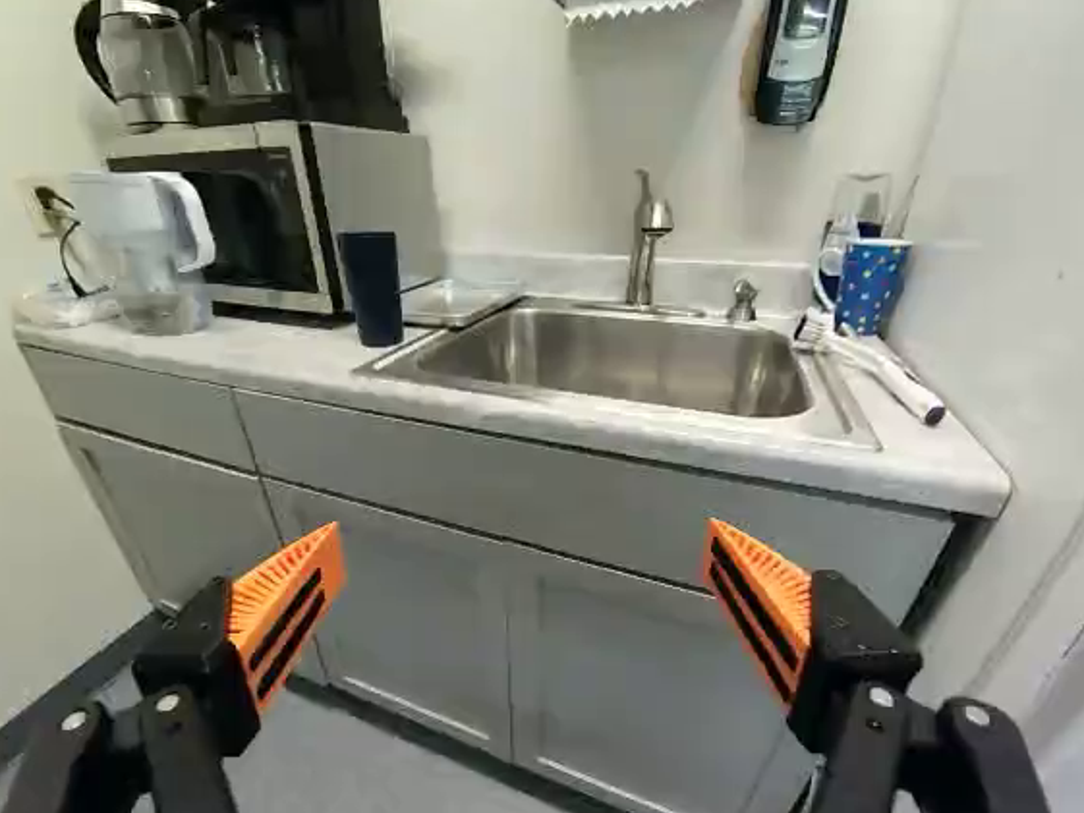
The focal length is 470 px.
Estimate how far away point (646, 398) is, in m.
0.950
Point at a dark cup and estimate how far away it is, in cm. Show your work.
Position in the image: (368, 253)
Opposite edges: (351, 290), (399, 287)
Size in pixels = √((399 - 351)² + (290 - 287)²) = 48 px
Physical size ≈ 7.5 cm
Distance from the camera = focal length · physical size / size in pixels = 470 · 7.5 / 48 = 73.4 cm
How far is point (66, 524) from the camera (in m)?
1.074
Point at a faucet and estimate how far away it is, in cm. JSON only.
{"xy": [744, 292], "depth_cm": 83.7}
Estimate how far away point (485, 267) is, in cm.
111.8
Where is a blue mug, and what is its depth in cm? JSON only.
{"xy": [874, 269], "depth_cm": 71.9}
